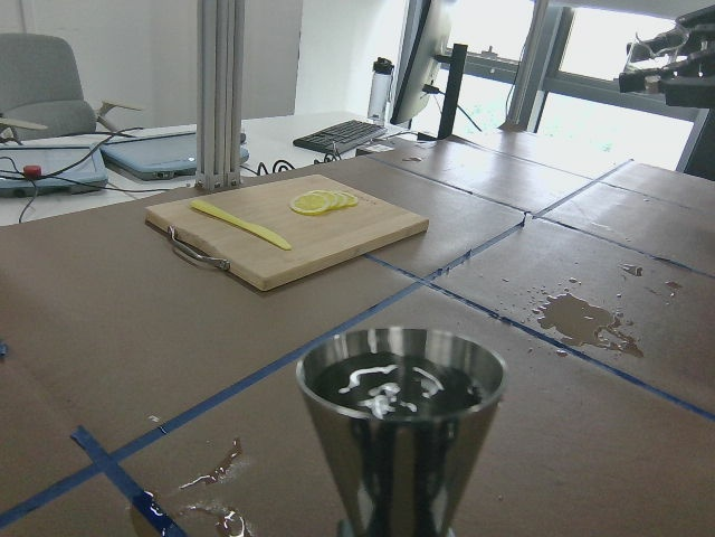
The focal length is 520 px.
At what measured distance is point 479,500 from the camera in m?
0.360

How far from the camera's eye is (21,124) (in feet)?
5.662

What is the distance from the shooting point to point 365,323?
0.541 meters

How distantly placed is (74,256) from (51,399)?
0.774ft

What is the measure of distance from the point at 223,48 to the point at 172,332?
437 mm

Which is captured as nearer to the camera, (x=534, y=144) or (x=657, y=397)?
(x=657, y=397)

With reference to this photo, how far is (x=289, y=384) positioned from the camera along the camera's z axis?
0.439m

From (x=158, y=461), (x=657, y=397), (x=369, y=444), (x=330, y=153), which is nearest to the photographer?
(x=369, y=444)

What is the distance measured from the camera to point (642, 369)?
0.537 metres

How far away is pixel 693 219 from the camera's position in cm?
105.8

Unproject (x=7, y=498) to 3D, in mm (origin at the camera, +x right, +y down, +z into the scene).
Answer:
(-212, 137, 312)

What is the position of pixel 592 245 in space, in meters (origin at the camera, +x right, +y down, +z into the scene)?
(0.380, -0.042, 0.843)

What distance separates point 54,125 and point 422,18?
1.527 m

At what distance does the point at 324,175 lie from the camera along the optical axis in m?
0.969

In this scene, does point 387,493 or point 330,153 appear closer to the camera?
point 387,493

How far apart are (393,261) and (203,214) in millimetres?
256

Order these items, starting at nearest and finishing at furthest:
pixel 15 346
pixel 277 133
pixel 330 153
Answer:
1. pixel 15 346
2. pixel 330 153
3. pixel 277 133

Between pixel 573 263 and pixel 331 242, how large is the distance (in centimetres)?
36.7

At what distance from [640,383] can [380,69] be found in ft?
5.076

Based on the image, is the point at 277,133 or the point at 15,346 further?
the point at 277,133

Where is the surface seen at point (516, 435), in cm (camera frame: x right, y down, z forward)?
(12.9, 13.4, 42.3)

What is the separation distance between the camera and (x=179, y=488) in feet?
1.101

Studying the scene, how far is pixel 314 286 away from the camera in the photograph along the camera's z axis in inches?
23.28
